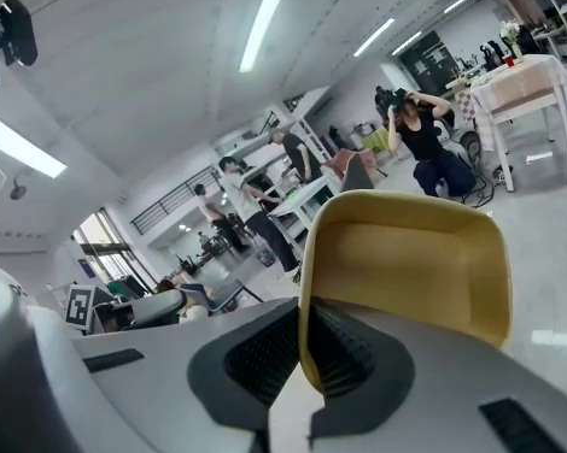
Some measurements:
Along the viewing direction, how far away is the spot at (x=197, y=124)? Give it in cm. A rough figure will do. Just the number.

292

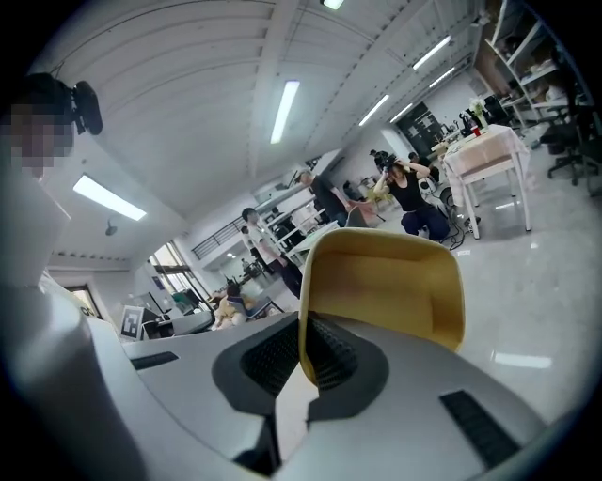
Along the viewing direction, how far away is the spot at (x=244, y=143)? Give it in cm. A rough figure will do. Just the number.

216

